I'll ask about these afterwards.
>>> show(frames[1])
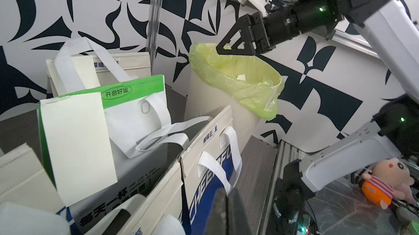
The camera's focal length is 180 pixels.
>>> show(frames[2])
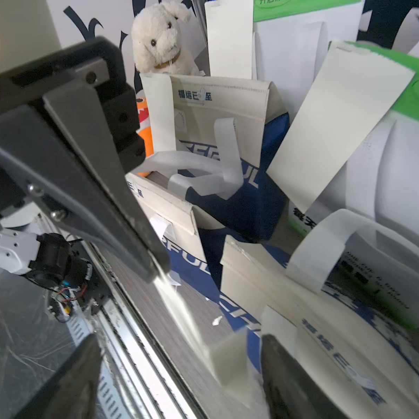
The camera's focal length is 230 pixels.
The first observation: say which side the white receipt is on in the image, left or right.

left

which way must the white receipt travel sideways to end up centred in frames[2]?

left

